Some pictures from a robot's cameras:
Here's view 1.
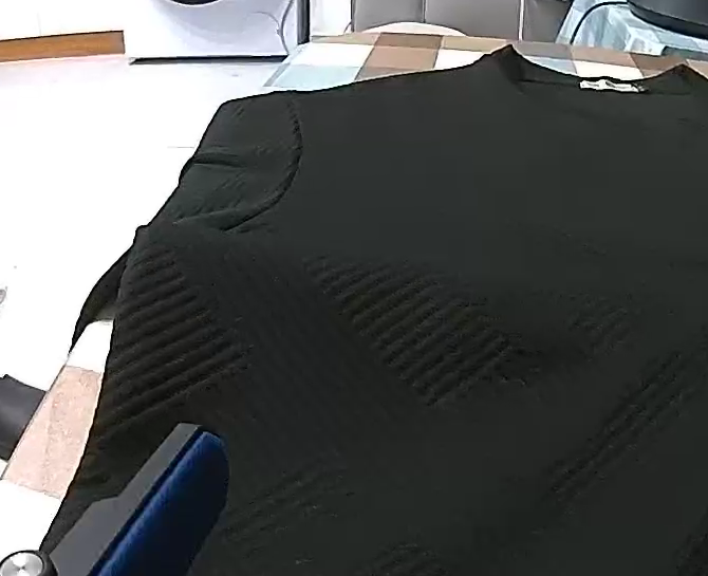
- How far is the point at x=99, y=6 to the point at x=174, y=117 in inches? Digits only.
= 40.3
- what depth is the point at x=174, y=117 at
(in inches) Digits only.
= 75.5
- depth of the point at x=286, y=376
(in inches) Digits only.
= 12.1
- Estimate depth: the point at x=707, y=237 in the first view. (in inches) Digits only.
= 15.4
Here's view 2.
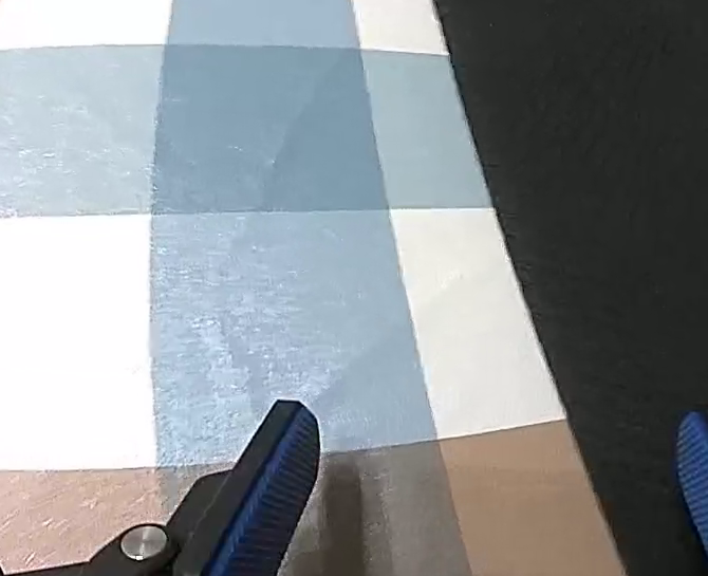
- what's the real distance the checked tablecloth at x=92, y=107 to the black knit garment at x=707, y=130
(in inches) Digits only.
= 9.6
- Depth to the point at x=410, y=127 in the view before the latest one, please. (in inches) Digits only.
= 20.9
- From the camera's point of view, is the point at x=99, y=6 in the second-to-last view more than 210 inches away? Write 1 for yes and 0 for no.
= 0
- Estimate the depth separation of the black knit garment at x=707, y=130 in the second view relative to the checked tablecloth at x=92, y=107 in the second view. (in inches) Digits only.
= 1.7
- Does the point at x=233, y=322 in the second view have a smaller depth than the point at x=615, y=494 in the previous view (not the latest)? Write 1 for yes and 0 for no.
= 1
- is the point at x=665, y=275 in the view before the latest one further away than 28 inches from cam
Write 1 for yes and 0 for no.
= 0
